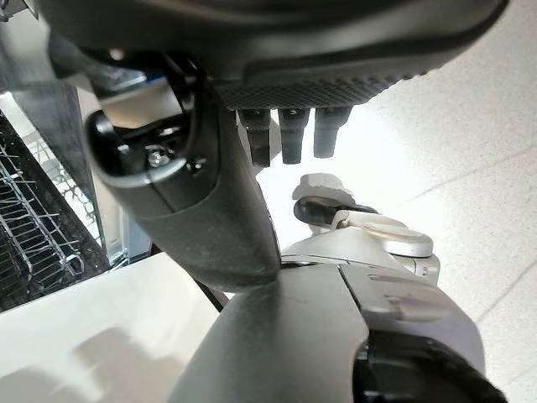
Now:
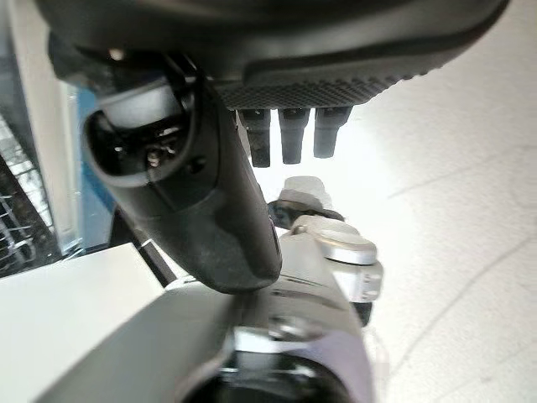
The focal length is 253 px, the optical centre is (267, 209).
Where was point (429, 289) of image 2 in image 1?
[476, 278]
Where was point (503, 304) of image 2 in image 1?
out of view
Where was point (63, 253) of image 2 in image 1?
[110, 263]
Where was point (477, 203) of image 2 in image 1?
[523, 184]
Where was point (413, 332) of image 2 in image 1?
hidden
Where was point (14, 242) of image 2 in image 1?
[65, 256]
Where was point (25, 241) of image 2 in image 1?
[74, 255]
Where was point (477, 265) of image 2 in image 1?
[528, 249]
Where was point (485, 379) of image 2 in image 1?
out of view
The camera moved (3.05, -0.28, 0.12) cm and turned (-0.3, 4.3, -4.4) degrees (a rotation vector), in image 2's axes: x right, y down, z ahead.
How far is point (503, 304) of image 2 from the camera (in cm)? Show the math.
Match in image 1: out of view, so can't triangulate
Depth ≈ 56.3 cm
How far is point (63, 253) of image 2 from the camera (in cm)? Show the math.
Match in image 1: (110, 263)
Lens distortion: small
Corrected for the turn = (110, 263) rotated by (0.3, -4.3, 4.4) degrees = (79, 251)
Disparity in x = 79 - 63 = 16 px
Pixels from centre = 79 - 267 = -188 px
Depth = (focal length · move right - pixels from centre · move ahead) / disparity = (253 · 3.05 - (-188) · 0.12) / 16 = (771.65 - (-22.56)) / 16 = 794.21 / 16 = 49.6 cm
